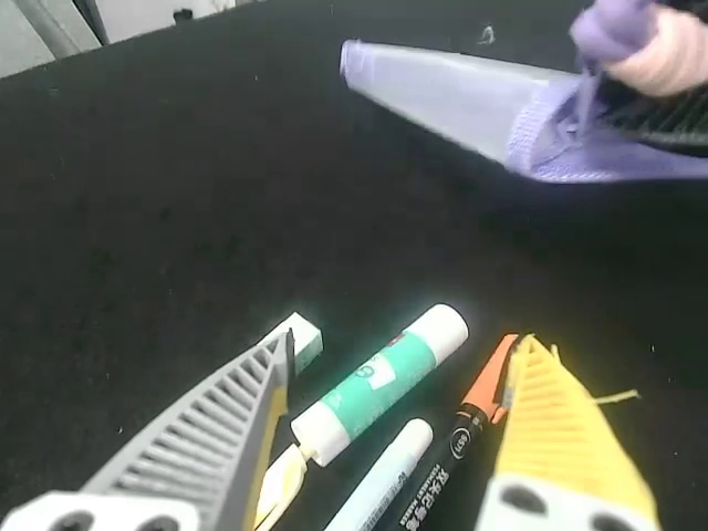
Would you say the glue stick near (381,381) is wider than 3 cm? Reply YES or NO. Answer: NO.
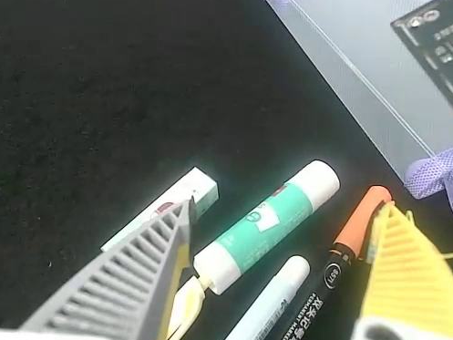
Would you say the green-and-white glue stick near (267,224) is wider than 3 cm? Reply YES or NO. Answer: NO.
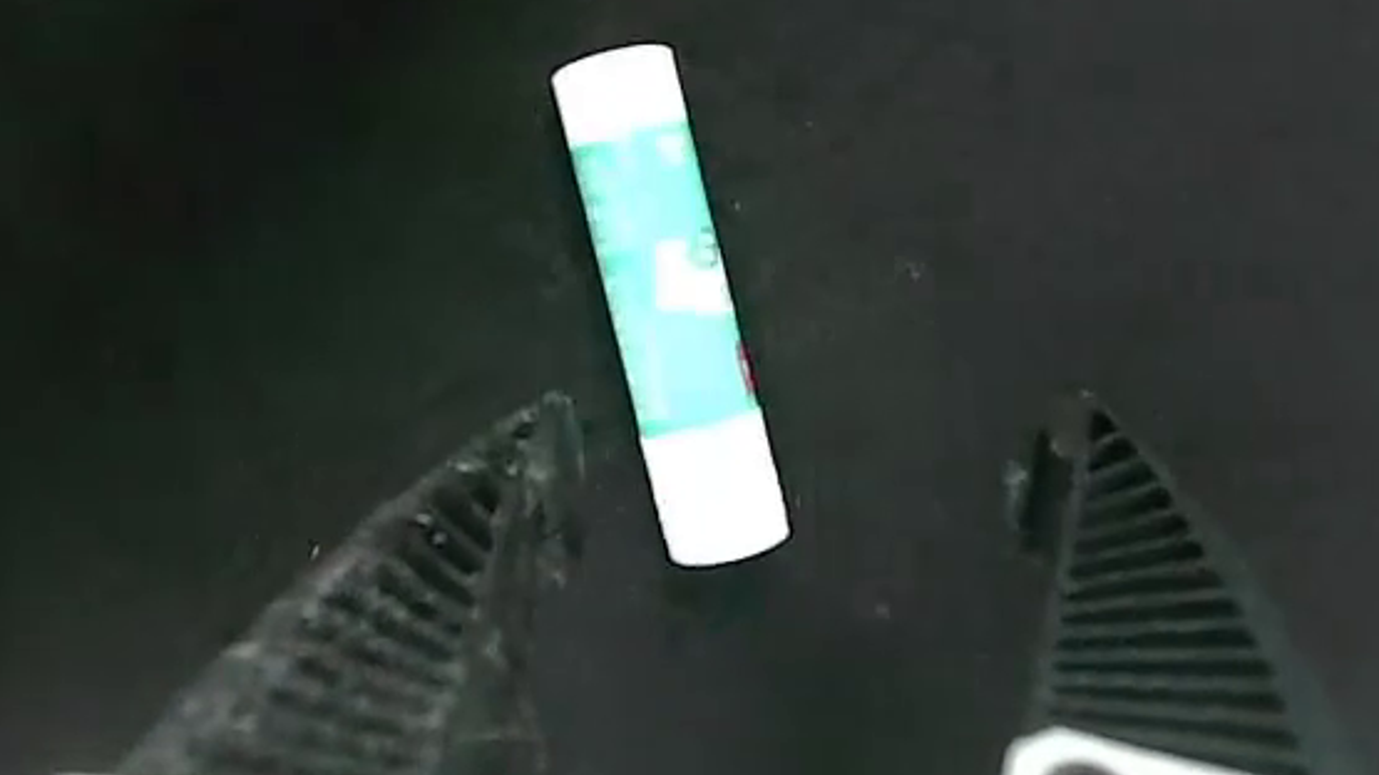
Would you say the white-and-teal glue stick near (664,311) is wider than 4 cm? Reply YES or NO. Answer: NO.
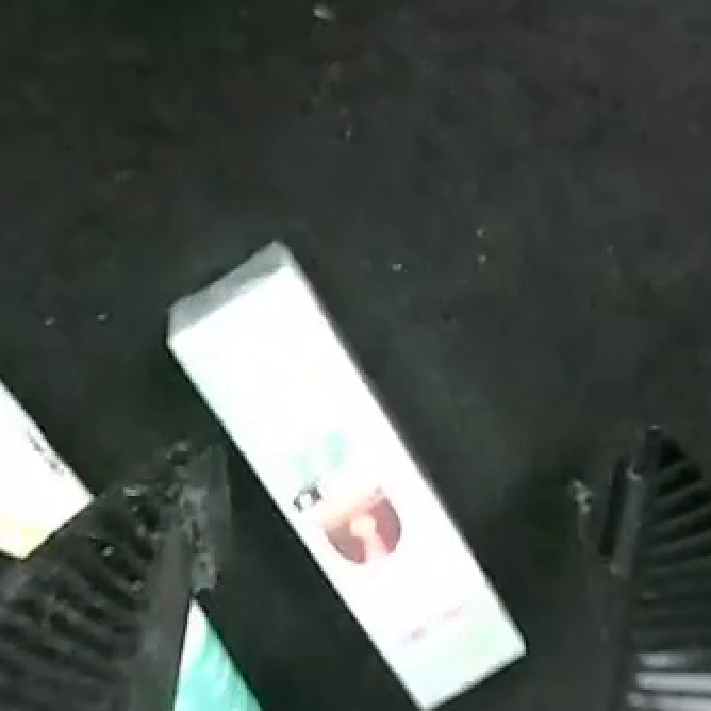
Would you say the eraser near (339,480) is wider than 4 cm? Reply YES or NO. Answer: NO.
